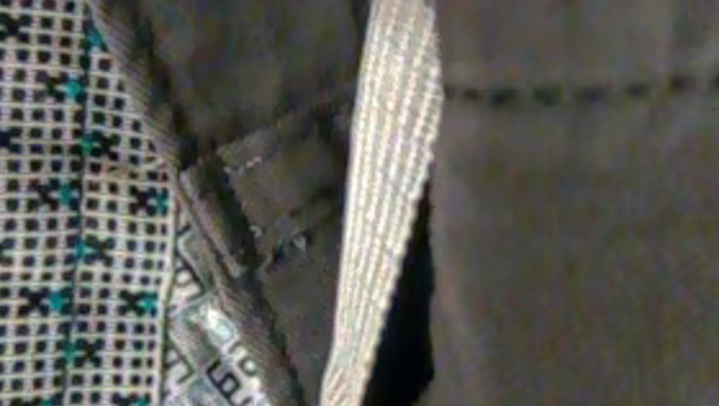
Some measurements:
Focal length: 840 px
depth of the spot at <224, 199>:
0.11m.
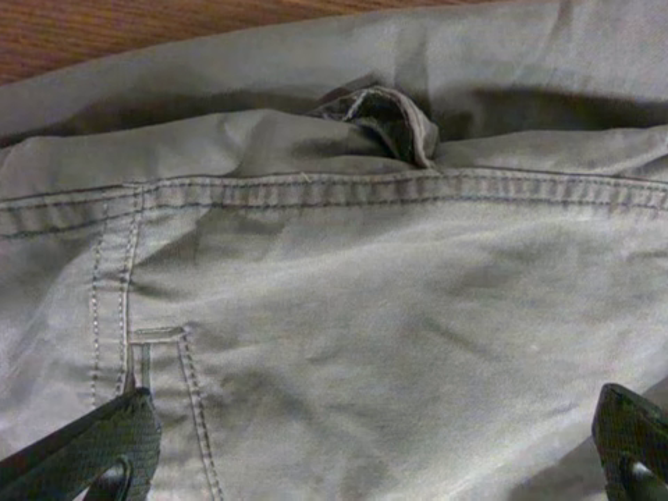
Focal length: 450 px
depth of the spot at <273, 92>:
0.18m.
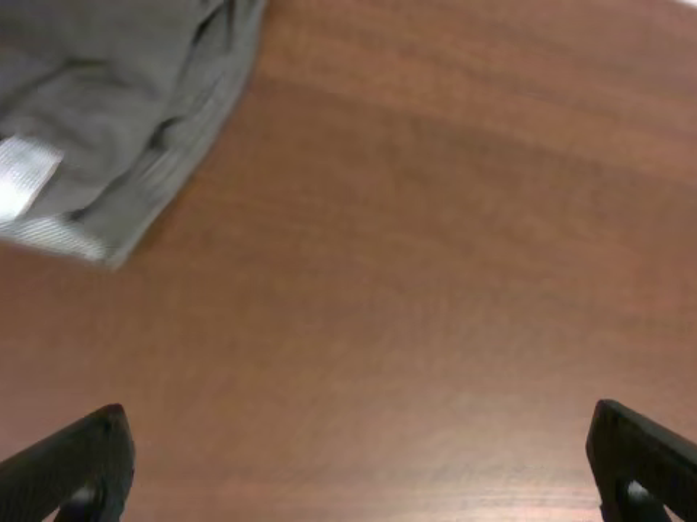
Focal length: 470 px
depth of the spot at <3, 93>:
0.22m.
